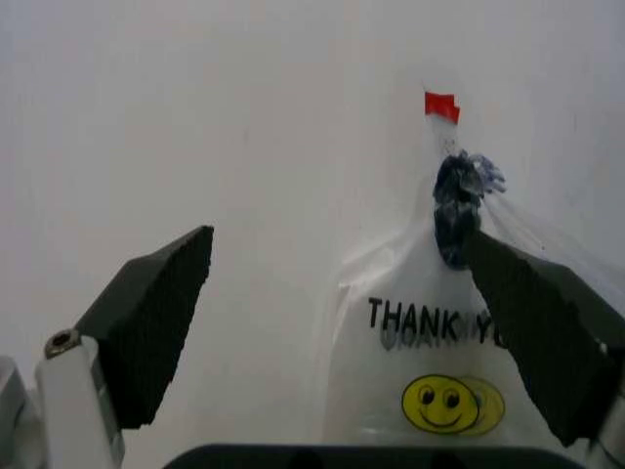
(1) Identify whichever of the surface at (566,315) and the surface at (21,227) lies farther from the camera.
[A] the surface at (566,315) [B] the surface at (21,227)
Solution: B
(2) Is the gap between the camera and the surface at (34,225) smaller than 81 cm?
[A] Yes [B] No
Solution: A
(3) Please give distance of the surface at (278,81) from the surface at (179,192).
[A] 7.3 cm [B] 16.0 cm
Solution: B
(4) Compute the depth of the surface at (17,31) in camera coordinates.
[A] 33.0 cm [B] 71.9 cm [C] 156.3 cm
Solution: A
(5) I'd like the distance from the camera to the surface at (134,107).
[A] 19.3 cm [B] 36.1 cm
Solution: B
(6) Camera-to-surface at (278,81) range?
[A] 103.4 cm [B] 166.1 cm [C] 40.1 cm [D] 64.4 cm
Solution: C
